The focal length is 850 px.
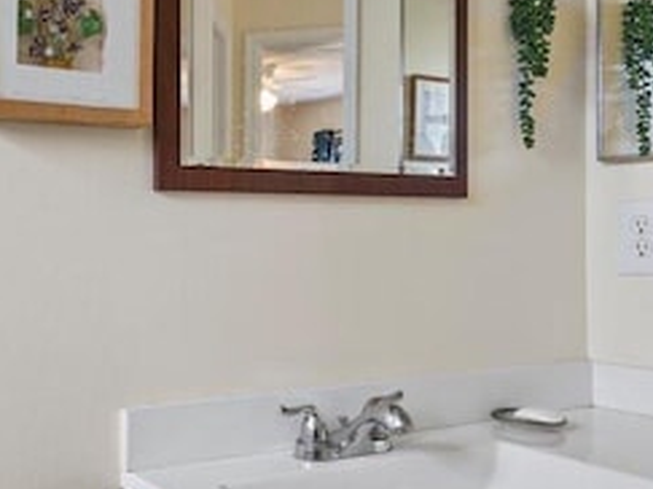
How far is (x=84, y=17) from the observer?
102 cm

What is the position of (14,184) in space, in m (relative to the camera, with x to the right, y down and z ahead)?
(-0.38, -0.07, 0.98)

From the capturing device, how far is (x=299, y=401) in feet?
4.01

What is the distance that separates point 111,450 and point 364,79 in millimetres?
661

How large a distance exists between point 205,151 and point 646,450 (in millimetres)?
742

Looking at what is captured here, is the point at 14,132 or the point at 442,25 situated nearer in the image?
the point at 14,132

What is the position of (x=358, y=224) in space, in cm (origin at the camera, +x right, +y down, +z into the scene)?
(4, -3, 132)

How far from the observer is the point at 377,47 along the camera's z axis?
1338 millimetres

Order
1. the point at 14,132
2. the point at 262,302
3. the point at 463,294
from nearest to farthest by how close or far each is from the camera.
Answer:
the point at 14,132, the point at 262,302, the point at 463,294

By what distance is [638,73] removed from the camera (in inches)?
60.6

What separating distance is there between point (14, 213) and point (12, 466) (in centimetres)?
31

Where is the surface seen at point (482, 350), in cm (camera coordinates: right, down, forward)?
(24, 17, 147)

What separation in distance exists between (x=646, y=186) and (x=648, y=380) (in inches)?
12.4

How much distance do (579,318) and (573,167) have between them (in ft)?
0.86

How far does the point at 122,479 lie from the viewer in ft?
3.47

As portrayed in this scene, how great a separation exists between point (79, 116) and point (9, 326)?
269 millimetres

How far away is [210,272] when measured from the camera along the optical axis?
3.79 ft

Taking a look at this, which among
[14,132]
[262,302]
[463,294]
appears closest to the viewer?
[14,132]

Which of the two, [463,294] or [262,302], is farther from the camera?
[463,294]

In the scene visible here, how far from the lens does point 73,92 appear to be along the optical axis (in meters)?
1.00

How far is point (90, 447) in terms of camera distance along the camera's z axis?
3.41 feet

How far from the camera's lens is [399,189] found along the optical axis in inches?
53.4

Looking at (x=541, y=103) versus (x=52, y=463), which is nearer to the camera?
(x=52, y=463)
